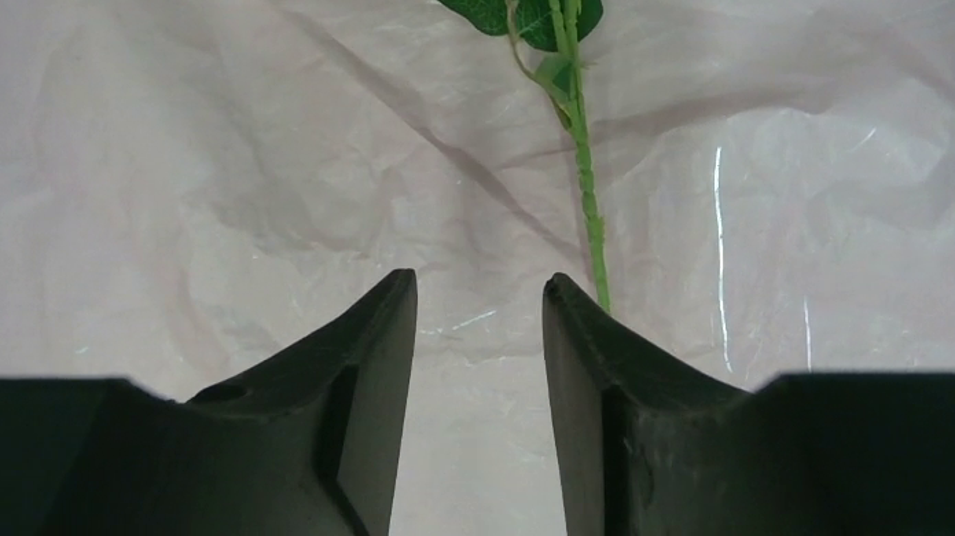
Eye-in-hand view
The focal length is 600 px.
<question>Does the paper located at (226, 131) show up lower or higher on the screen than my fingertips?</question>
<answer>Higher.</answer>
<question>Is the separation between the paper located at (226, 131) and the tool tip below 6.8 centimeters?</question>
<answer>No.</answer>
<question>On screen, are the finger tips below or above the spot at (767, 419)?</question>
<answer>Above.</answer>
